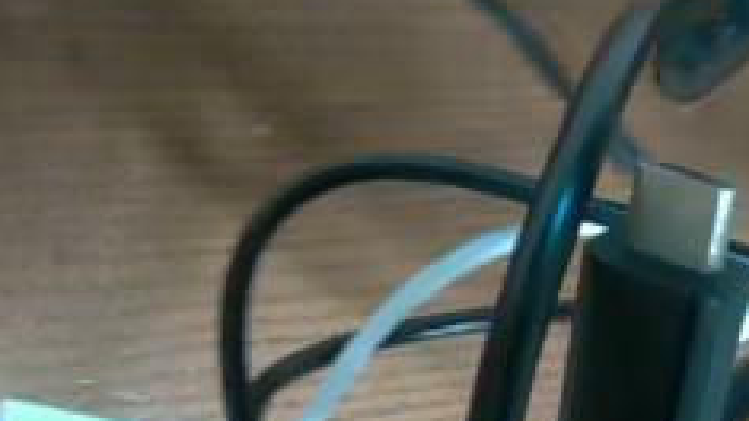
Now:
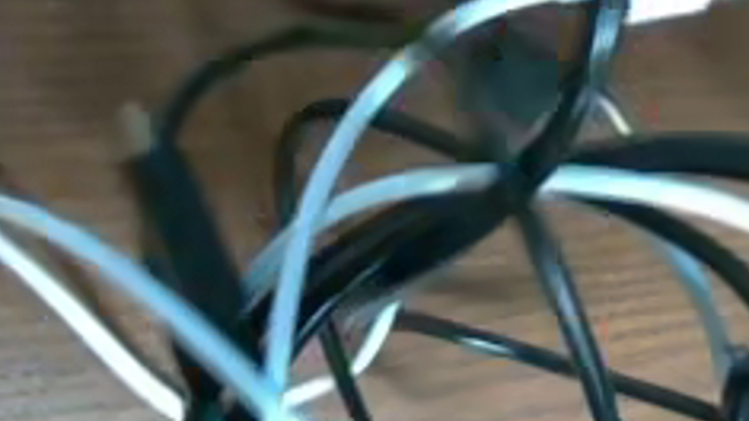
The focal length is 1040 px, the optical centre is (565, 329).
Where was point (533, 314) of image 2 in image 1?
hidden
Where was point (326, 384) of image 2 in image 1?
out of view
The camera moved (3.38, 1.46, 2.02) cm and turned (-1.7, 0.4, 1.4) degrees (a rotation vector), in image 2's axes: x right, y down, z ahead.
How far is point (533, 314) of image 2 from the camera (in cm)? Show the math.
Same point in image 1: hidden, so can't triangulate
Depth ≈ 24.6 cm
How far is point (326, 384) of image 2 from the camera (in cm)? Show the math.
Same point in image 1: out of view, so can't triangulate
Depth ≈ 22.2 cm
